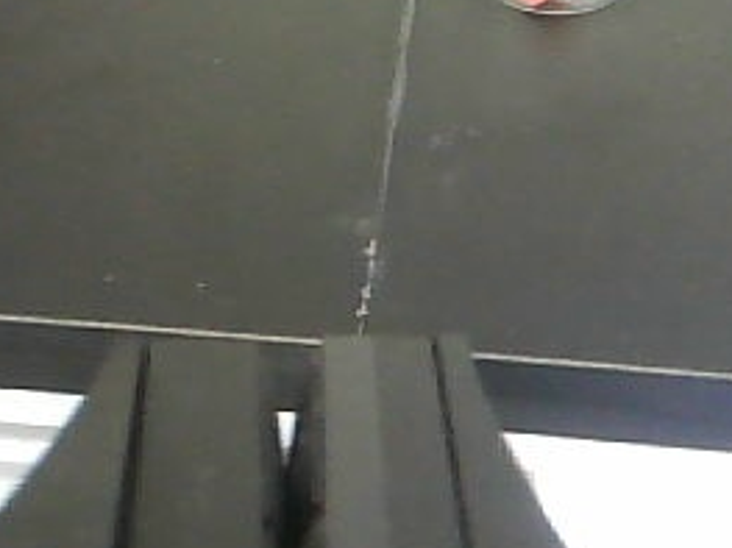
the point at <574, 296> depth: 31.7 centimetres
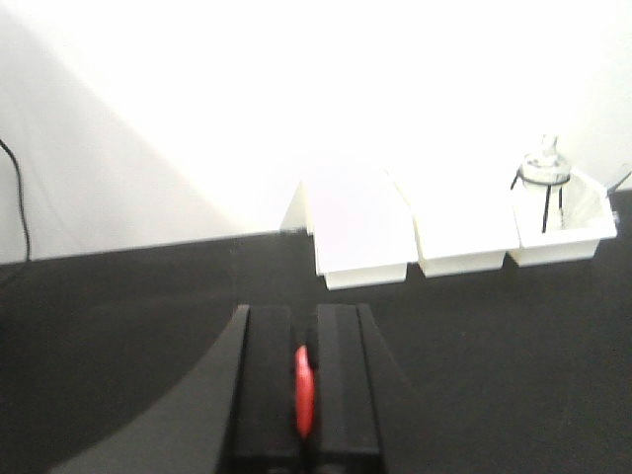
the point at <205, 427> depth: 7.3 centimetres
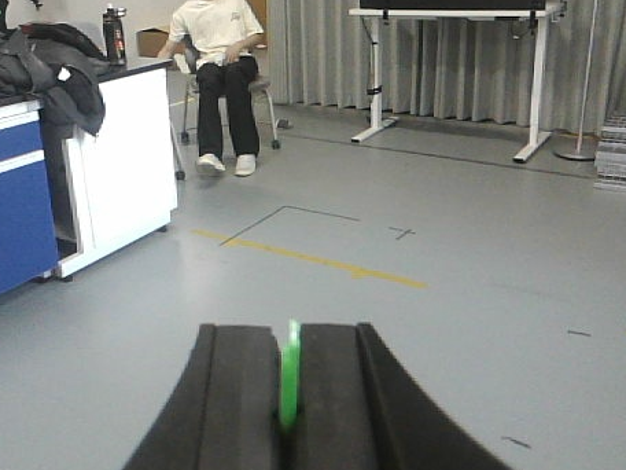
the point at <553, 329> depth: 218.8 centimetres
